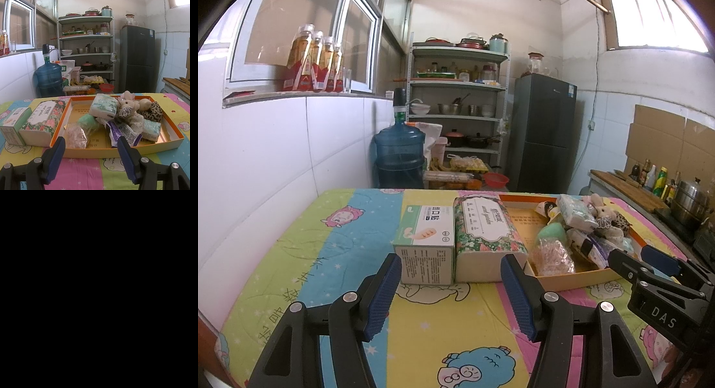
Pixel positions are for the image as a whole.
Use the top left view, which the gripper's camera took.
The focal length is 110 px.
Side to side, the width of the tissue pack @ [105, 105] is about 6cm.
